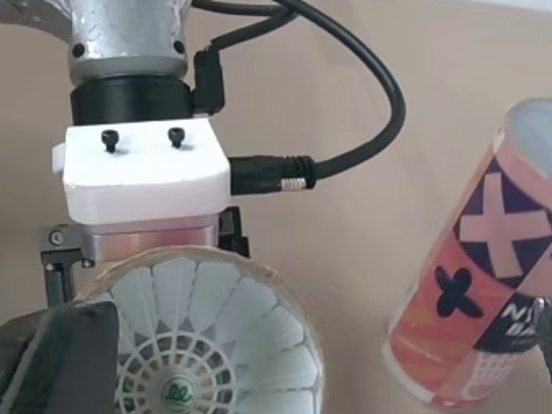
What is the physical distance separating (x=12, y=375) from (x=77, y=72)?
0.613ft

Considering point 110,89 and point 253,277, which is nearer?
point 253,277

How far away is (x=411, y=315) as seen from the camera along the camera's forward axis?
31.4cm

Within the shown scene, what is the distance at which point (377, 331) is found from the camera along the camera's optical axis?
350 mm

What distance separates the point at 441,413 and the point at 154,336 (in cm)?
20.7

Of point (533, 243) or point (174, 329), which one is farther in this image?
point (533, 243)

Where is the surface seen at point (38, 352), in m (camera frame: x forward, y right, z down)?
(0.071, -0.027, 0.017)

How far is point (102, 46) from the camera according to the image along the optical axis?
0.23 metres

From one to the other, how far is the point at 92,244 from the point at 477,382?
0.682 feet

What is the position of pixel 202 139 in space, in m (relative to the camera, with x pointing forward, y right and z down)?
(0.195, -0.022, -0.020)

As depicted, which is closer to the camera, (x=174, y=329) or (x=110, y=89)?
(x=174, y=329)

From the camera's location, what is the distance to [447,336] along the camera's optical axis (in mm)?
294

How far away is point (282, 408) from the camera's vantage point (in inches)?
6.40

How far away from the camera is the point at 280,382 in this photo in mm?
165

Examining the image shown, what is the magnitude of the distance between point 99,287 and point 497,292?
176 mm

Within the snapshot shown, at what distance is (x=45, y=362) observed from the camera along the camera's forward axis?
0.07 meters

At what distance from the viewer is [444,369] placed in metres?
0.31

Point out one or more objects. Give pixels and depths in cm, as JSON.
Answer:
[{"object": "white shuttlecock", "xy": [189, 391], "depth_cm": 16.8}]
